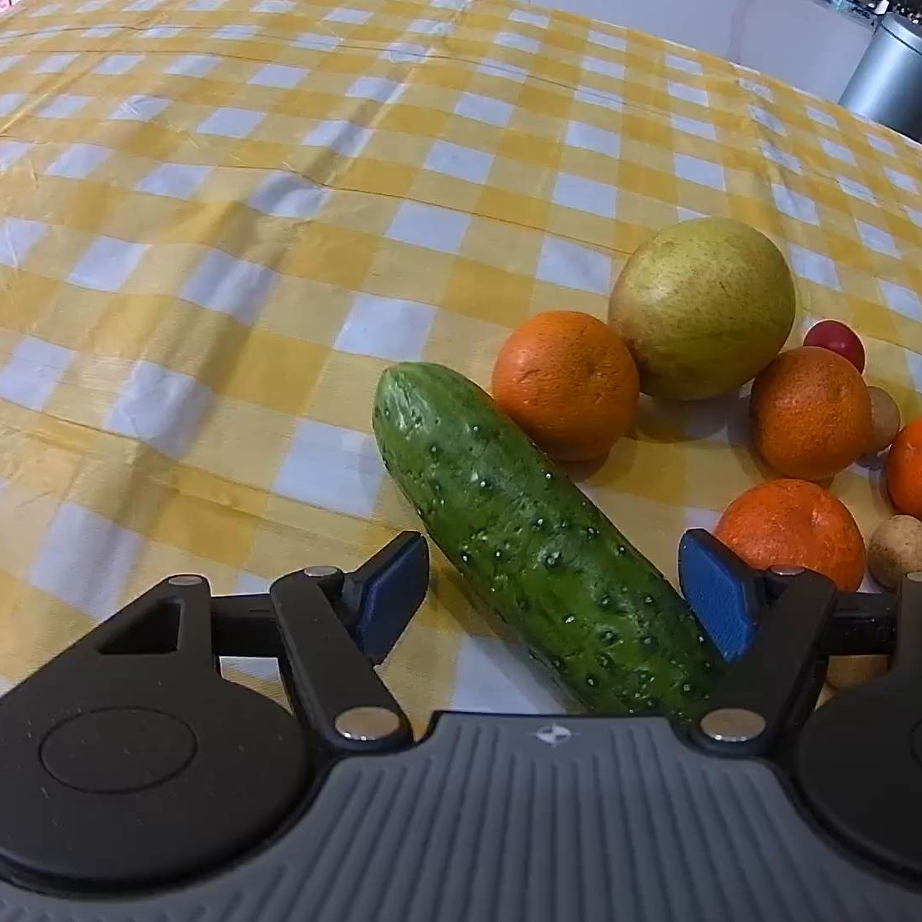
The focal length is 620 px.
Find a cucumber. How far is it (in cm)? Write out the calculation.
Location: (538, 551)
Opposite edges: (480, 598), (586, 498)
Size in pixels = sqrt((586 - 480)**2 + (598 - 498)**2) = 146 px
Physical size ~ 3.5 cm
Depth = focal length * physical size / size in pixels = 620 * 3.5 / 146 = 14.9 cm
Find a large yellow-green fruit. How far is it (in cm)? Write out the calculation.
Location: (704, 298)
Opposite edges: (666, 229), (742, 384)
Size in pixels = sqrt((742 - 666)**2 + (384 - 229)**2) = 173 px
Physical size ~ 5.7 cm
Depth = focal length * physical size / size in pixels = 620 * 5.7 / 173 = 20.4 cm
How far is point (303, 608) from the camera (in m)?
0.086
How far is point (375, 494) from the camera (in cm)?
17.6
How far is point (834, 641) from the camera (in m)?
0.089
